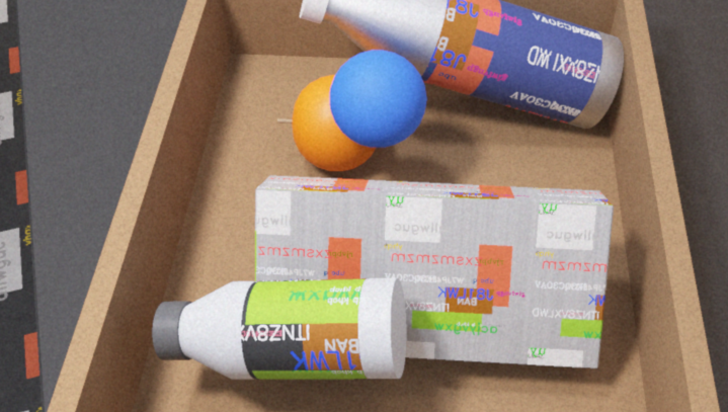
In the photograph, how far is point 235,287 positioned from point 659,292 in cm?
21.7

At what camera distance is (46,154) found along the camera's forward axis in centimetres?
60.5

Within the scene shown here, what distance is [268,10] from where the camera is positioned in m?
0.629

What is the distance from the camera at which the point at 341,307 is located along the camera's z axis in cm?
41.5

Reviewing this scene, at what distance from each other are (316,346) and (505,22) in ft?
0.813

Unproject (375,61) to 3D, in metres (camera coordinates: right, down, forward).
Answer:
(0.006, -0.081, 0.496)

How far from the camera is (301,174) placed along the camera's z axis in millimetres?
583

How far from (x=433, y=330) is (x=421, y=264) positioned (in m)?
0.036

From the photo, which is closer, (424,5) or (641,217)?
(641,217)

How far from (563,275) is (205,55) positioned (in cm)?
28.6

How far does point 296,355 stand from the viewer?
418 millimetres

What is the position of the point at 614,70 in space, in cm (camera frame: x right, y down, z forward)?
(15.9, -8.6, 55.7)

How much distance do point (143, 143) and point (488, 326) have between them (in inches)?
8.63

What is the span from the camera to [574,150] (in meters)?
0.591

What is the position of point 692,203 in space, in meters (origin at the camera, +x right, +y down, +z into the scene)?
(0.211, -0.001, 0.562)

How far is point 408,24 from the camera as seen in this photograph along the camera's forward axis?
0.532 meters

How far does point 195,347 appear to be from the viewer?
1.423 feet

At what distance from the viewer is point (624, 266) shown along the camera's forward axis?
0.528m

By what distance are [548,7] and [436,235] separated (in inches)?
9.20
